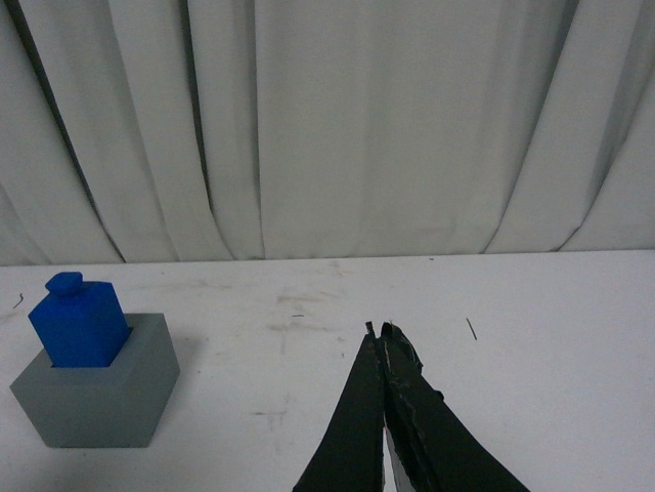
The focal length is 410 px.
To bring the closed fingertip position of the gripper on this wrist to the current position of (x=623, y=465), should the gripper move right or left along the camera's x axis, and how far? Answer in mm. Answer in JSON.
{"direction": "right", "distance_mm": 241}

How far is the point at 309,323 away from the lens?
498 mm

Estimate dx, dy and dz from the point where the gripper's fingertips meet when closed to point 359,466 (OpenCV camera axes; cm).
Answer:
(-0.3, 1.0, -3.9)

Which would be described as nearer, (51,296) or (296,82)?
(51,296)

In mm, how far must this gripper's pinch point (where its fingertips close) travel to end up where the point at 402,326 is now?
408

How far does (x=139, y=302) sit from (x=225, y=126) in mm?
258

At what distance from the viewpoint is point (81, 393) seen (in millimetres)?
319

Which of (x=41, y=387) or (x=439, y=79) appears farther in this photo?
(x=439, y=79)

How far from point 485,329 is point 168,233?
44.0cm

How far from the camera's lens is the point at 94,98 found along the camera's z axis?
0.461m

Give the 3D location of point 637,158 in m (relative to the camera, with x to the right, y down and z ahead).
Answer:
(0.406, -0.121, 0.530)

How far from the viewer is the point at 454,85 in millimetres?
469

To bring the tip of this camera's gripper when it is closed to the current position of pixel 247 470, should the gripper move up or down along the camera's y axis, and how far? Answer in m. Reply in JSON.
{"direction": "down", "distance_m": 0.160}

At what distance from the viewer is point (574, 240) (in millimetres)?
622

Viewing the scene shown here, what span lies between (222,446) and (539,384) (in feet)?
1.040

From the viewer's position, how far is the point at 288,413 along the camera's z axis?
1.262ft

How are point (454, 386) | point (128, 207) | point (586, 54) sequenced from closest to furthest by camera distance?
point (454, 386)
point (586, 54)
point (128, 207)

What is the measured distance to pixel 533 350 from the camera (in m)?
0.458

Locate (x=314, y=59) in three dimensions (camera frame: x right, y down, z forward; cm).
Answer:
(-1.5, -20.9, 44.6)

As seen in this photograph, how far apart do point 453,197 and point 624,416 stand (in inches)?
12.19

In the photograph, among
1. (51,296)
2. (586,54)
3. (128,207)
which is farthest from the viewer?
(128,207)

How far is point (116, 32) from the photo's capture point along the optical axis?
0.413 m

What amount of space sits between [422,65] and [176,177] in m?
0.322

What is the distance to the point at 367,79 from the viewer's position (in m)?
0.462

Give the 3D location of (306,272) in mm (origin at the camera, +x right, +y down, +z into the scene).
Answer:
(-31, 31, 595)

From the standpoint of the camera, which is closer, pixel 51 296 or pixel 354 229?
pixel 51 296

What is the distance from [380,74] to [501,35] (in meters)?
0.138
